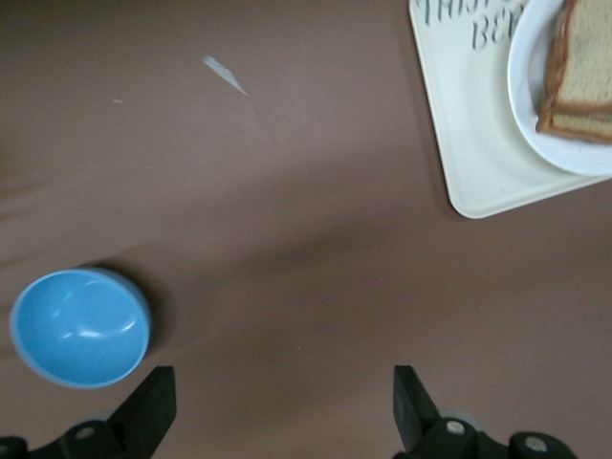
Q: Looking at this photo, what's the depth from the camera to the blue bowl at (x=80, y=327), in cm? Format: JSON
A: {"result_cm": 41.7}
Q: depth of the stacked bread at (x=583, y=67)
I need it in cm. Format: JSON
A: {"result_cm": 35.3}
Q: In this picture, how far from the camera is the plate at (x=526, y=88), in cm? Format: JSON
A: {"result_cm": 40.7}
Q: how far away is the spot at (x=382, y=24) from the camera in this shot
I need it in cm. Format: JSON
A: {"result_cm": 38.2}
